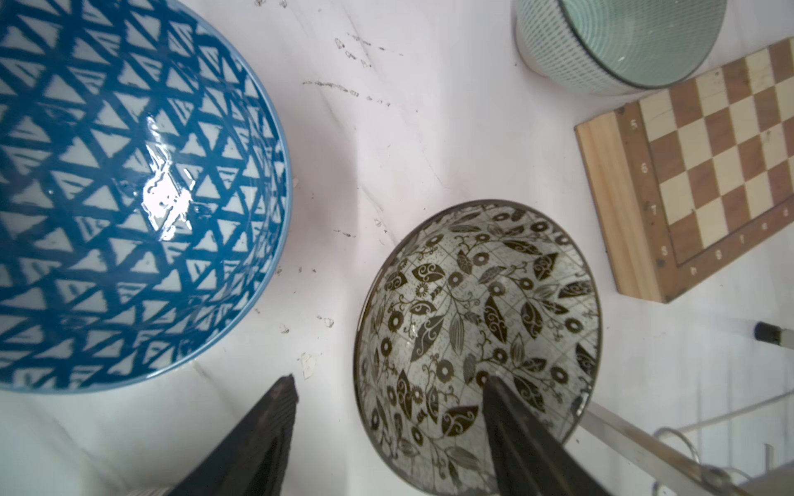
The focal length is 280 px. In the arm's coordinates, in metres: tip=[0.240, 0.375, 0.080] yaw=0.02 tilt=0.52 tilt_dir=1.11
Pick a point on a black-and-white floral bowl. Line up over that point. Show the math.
Black-and-white floral bowl: pixel (477, 343)
Where the gripper would land: (369, 362)
Gap right in the image ≈ 0.074 m
Gap up in the image ≈ -0.012 m, after correcting for the viewing angle (in raw pixels, the point is above the landing spot)
Image right, in the arm's axes = (cos(yaw), sin(yaw)) = (cos(0.02), sin(0.02)) = (1.000, 0.020)
Image up, in the arm's axes = (-sin(yaw), cos(yaw)) = (-0.020, 1.000)
Move = gap right · image right + gap up · image up = 0.074 · (1.000, 0.020) + (-0.012) · (-0.020, 1.000) = (0.074, -0.011) m
Target = tip + move = (0.240, 0.375) + (0.074, -0.011) = (0.314, 0.364) m
Distance to move = √(0.074² + (-0.011)²) = 0.075 m
Lined up to begin with (within 0.02 m)? 0.075 ≥ 0.02, so no
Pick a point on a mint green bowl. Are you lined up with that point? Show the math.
Mint green bowl: pixel (618, 42)
Where the gripper would land: (369, 362)
Gap right in the image ≈ 0.157 m
Gap up in the image ≈ 0.159 m
Image right, in the arm's axes = (cos(yaw), sin(yaw)) = (cos(0.02), sin(0.02)) = (1.000, 0.020)
Image up, in the arm's axes = (-sin(yaw), cos(yaw)) = (-0.020, 1.000)
Move = gap right · image right + gap up · image up = 0.157 · (1.000, 0.020) + 0.159 · (-0.020, 1.000) = (0.154, 0.162) m
Target = tip + move = (0.240, 0.375) + (0.154, 0.162) = (0.394, 0.537) m
Distance to move = √(0.154² + 0.162²) = 0.224 m
Lined up (within 0.02 m)? 0.224 ≥ 0.02, so no
